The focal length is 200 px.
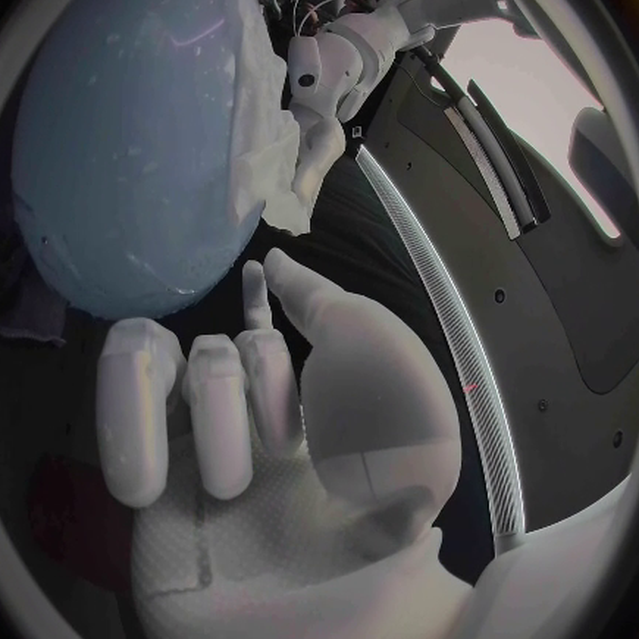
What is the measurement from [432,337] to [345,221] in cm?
91.7

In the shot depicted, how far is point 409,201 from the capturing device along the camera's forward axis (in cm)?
169.5

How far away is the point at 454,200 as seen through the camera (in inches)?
51.11

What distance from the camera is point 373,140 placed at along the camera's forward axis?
2086mm

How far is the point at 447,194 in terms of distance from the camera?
1349 millimetres

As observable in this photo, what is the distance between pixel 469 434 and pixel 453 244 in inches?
44.46

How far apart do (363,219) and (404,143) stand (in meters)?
1.018

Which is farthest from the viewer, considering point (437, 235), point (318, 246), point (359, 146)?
point (359, 146)

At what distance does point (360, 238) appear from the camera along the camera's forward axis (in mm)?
1346

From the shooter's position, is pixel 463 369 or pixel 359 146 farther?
pixel 359 146

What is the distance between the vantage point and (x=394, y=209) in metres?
1.850

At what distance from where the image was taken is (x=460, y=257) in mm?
1291

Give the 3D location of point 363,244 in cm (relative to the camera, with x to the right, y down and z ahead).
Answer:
(31.1, -41.6, 133.3)

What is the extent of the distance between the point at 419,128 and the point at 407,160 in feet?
1.030

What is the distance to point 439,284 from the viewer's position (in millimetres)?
1448

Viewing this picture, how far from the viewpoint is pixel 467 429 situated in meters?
1.105

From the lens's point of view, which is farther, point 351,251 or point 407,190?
point 407,190

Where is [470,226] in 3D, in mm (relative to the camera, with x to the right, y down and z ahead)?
(1152, -547, 1201)

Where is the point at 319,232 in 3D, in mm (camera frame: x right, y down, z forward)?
(4, -409, 1128)

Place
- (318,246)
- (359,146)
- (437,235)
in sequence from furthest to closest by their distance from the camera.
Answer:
(359,146) → (437,235) → (318,246)

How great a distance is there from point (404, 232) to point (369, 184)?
724mm

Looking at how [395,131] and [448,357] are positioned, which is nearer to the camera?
[448,357]

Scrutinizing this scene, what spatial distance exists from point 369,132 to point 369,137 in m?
0.061
